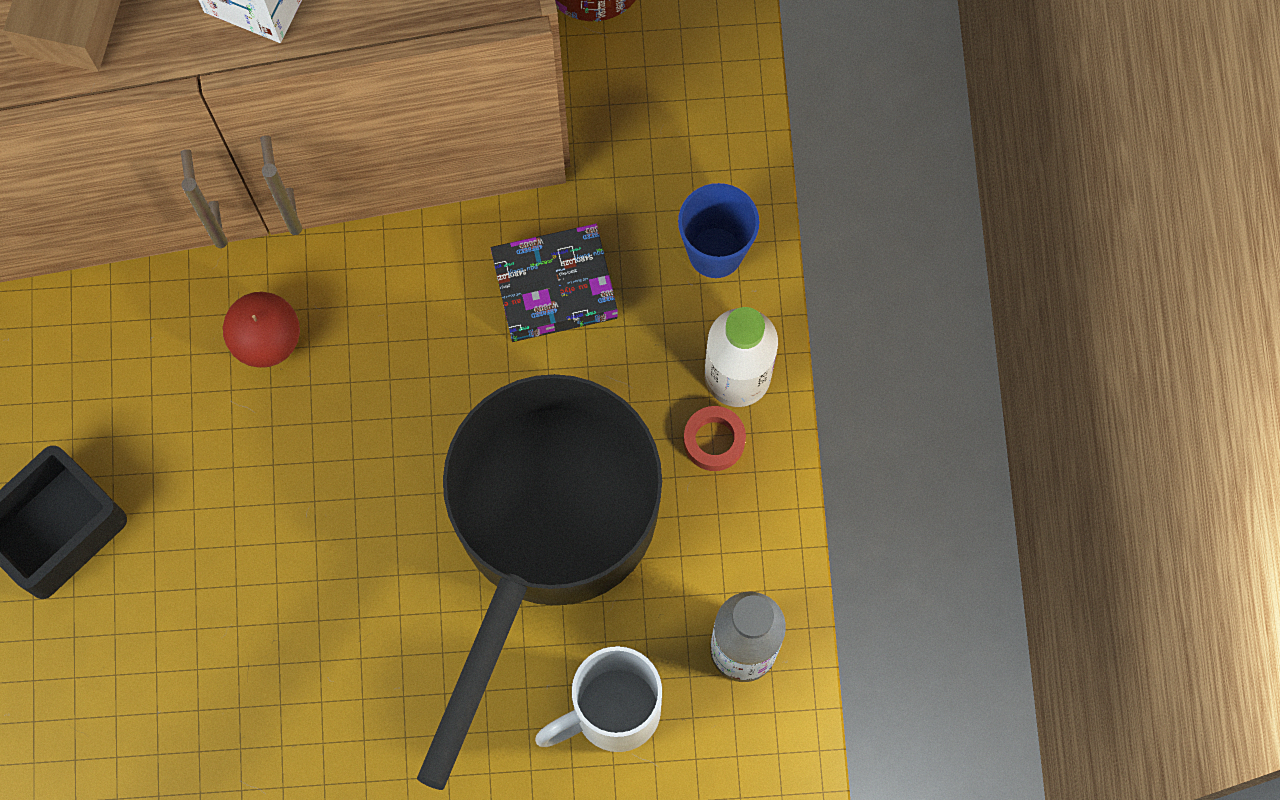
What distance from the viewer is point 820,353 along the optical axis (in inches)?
106.64

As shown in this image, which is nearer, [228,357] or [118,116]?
[118,116]

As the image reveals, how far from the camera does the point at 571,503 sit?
189.7 cm

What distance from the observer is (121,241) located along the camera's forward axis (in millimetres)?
1904

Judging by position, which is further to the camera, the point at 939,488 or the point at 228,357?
the point at 939,488

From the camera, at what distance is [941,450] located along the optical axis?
268.0cm

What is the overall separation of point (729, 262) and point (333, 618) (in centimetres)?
42.8

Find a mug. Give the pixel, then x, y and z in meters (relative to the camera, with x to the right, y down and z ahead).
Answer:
(611,702), at (-0.023, 0.240, 1.857)

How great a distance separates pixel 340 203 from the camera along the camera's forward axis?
1913 millimetres

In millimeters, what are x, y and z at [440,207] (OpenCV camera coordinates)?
(-168, -162, 1964)

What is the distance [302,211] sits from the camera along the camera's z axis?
1915 millimetres

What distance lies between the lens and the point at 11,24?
1.614 meters

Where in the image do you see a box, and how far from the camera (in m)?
(554, 282), 1.916 m

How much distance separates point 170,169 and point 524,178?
1.008 feet

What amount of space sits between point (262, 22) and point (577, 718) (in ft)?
1.849

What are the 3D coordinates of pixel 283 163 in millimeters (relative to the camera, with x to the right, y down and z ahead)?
(-275, -183, 1805)

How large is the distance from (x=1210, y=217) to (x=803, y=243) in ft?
3.394

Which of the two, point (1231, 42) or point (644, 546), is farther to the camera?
point (644, 546)

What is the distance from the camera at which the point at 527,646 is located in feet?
6.144
